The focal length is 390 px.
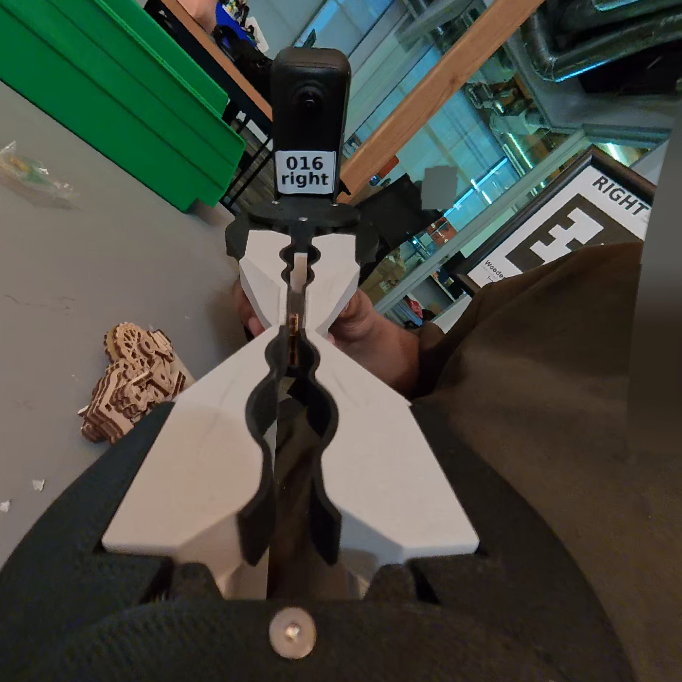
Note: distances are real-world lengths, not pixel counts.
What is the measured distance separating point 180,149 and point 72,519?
0.40 m

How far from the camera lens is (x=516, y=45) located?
11.795ft

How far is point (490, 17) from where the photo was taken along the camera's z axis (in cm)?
240.2

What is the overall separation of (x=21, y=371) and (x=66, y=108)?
0.971 ft

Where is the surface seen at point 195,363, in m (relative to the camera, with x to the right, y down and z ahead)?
(-0.104, 0.017, 0.267)

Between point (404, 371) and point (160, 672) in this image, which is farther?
point (404, 371)

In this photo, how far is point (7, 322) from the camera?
173 mm

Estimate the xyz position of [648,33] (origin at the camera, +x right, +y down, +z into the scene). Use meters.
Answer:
(1.869, -1.881, 2.788)

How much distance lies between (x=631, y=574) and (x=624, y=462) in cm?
5.7

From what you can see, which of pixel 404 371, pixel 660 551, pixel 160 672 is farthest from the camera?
pixel 404 371

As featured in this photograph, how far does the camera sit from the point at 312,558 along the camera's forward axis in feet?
0.67

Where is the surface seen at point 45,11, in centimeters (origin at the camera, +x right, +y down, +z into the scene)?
(-22.7, -25.0, 29.3)

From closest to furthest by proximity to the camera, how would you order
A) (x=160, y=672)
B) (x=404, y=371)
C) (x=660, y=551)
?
1. (x=160, y=672)
2. (x=660, y=551)
3. (x=404, y=371)

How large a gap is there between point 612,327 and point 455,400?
0.354ft

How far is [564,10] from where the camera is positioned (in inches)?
130.72

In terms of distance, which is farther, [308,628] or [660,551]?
[660,551]

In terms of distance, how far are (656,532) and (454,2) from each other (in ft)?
16.30

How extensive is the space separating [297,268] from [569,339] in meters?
0.19

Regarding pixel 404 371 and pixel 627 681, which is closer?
pixel 627 681

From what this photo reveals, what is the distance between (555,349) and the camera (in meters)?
0.29

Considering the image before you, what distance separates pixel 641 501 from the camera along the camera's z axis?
19.7 cm

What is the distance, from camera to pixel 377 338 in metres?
0.36

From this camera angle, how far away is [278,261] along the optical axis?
0.639 ft
